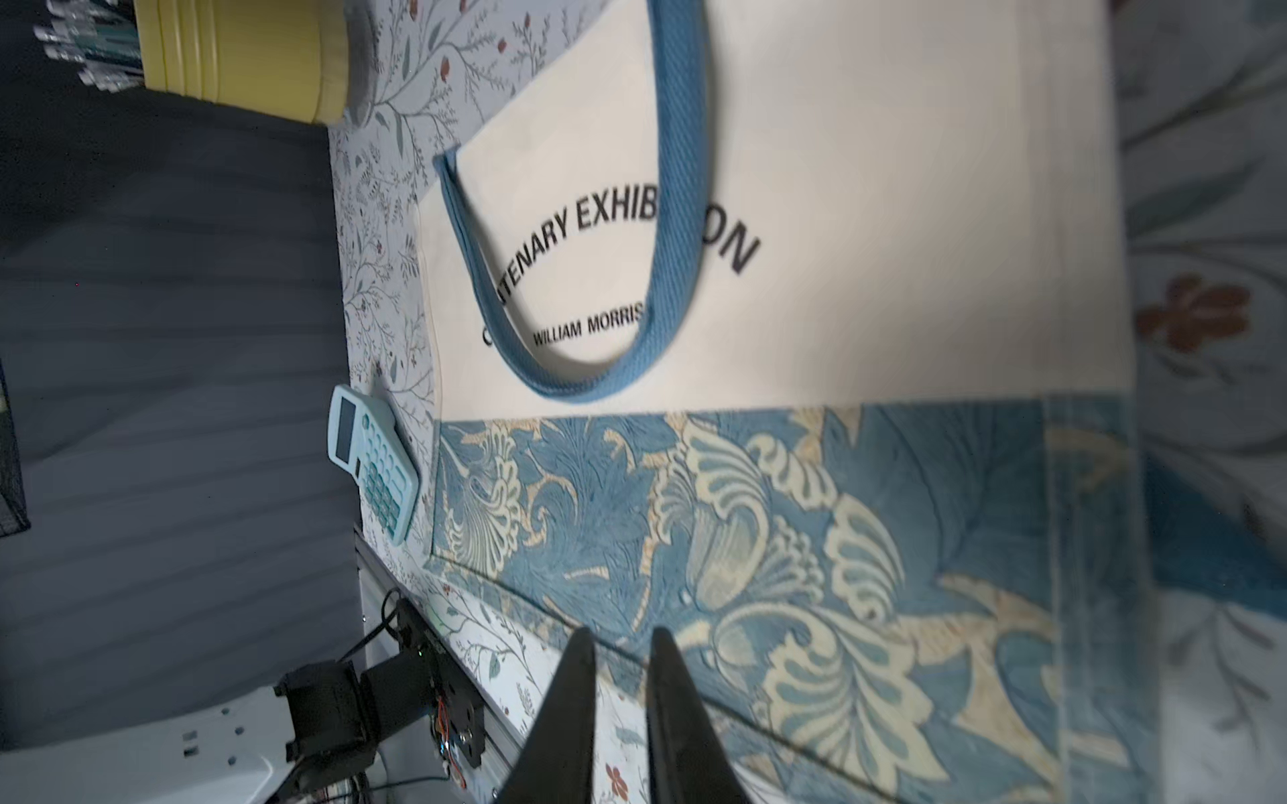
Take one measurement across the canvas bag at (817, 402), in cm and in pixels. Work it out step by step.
Actual size ≈ 38.5 cm
Edge pixels: (440, 421), (1130, 387)
Apparent size = sqrt((1130 - 440)^2 + (421 - 387)^2) = 691 px
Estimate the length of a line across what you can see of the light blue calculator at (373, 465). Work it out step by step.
Actual size ≈ 16.9 cm
Edge pixels: (341, 384), (403, 541)
Apparent size = sqrt((403 - 341)^2 + (541 - 384)^2) = 169 px
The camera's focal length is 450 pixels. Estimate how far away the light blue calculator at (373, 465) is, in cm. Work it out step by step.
Distance = focal length * actual size / apparent size = 450 * 16.9 / 169 = 45.0 cm
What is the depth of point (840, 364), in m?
0.142
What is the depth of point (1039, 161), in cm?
10.8
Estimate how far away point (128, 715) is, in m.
0.551
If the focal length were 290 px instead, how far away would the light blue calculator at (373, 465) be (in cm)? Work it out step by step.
Distance = focal length * actual size / apparent size = 290 * 16.9 / 169 = 29.0 cm
